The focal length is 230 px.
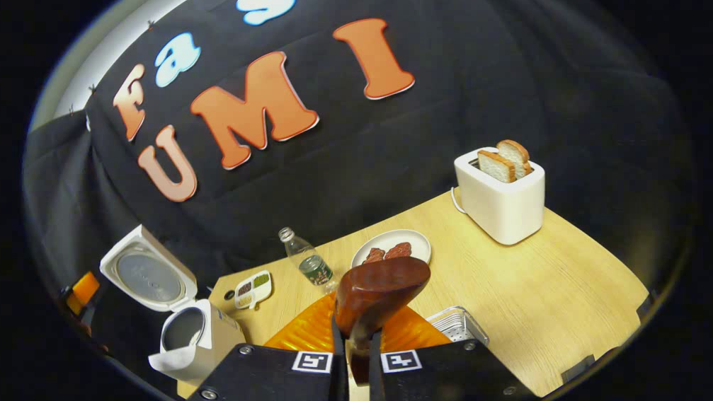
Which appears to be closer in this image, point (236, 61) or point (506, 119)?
point (236, 61)

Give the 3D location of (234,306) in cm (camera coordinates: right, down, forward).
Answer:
(-39.7, 40.4, 59.6)

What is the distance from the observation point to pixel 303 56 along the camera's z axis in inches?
20.75

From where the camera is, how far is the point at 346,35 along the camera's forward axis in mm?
501

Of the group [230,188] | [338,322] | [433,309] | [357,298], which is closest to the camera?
[357,298]

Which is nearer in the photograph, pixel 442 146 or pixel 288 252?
pixel 288 252

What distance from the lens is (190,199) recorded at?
28.06 inches

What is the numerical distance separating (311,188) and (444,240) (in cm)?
44.7

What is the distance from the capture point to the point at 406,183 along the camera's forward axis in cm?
74.2

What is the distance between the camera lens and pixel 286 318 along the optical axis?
482 millimetres

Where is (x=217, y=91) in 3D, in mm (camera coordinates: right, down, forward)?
(-438, -385, 539)

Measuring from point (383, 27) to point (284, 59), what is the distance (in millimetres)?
324

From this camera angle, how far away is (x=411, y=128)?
2.153ft

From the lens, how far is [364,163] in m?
0.70

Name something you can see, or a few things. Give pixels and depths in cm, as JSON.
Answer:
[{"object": "dark-brown wooden spoon", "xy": [380, 291], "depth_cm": 6.9}]

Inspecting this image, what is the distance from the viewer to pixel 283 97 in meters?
0.58

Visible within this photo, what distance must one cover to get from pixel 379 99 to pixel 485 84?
382 mm

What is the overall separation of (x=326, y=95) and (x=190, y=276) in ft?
2.17
